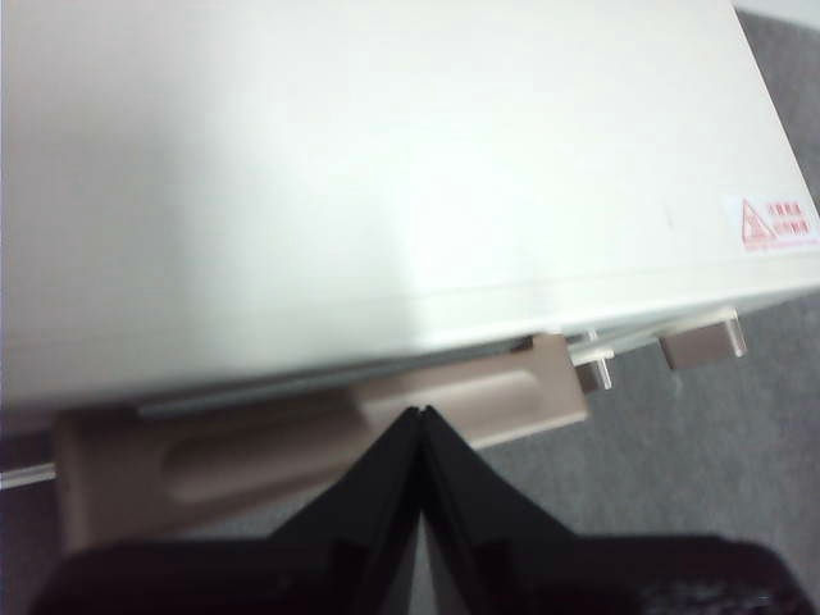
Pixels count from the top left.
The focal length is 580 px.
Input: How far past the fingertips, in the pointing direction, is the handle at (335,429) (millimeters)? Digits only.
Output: 16
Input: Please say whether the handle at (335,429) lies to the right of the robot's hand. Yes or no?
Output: no
